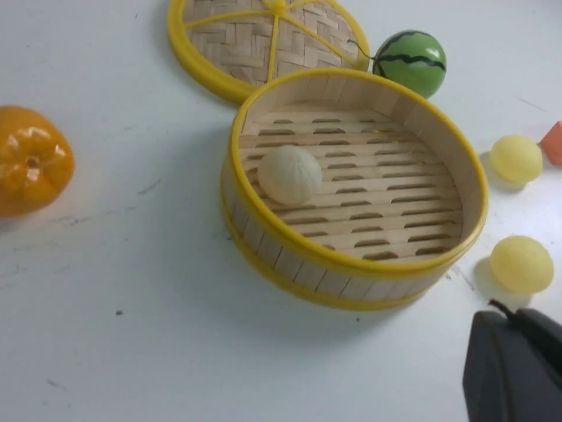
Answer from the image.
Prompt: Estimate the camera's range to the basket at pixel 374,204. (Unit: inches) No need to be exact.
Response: It's roughly 18 in from the lens.

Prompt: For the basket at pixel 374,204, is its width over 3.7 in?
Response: Yes

